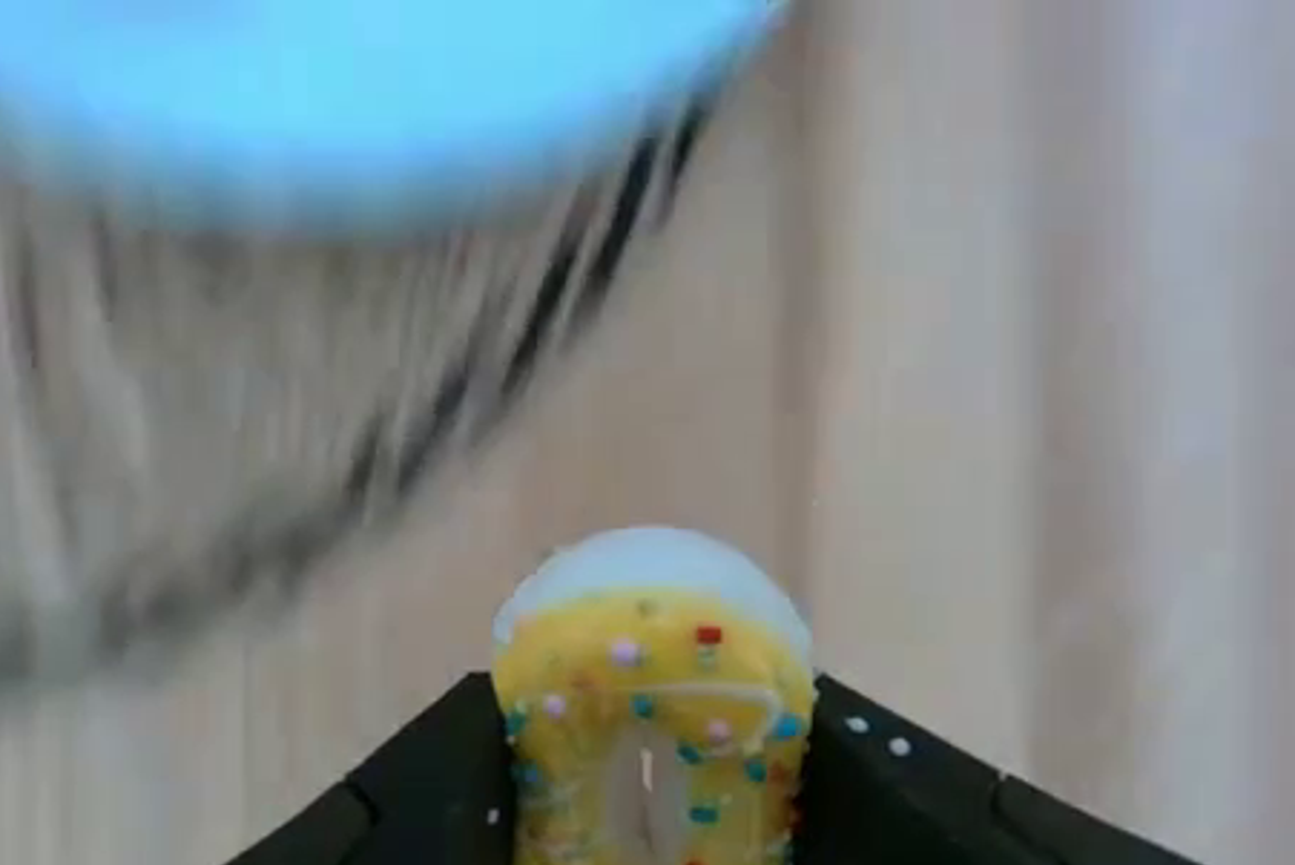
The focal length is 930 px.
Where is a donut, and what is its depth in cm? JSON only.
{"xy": [656, 691], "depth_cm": 8.6}
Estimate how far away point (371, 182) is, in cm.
14.7
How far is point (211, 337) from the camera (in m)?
0.147
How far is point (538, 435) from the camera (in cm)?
15.5
